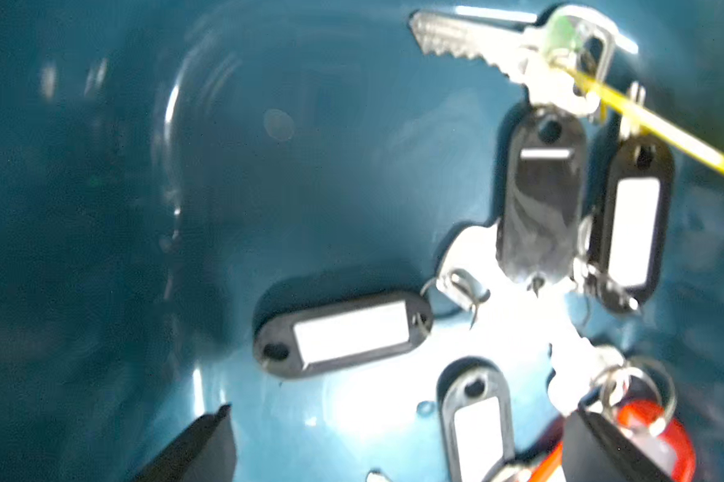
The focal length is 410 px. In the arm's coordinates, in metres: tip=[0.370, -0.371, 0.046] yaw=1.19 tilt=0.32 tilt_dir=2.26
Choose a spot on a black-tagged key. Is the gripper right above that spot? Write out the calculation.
Black-tagged key: at (362, 330)
Where the gripper would land: (375, 374)
Error right in the image: about -0.004 m
Error up in the image: about 0.015 m
Image right, in the arm's axes = (cos(yaw), sin(yaw)) = (cos(1.19), sin(1.19)) = (0.372, 0.928)
Image up, in the arm's axes = (-sin(yaw), cos(yaw)) = (-0.928, 0.372)
Move = error right * image right + error up * image up = -0.004 * (0.372, 0.928) + 0.015 * (-0.928, 0.372) = (-0.015, 0.002) m
New position = tip + move = (0.370, -0.371) + (-0.015, 0.002) = (0.355, -0.369) m
Length of the move = sqrt((-0.015)^2 + 0.002^2) = 0.015 m
Lined up (within 0.02 m)? 0.015 < 0.02, so yes
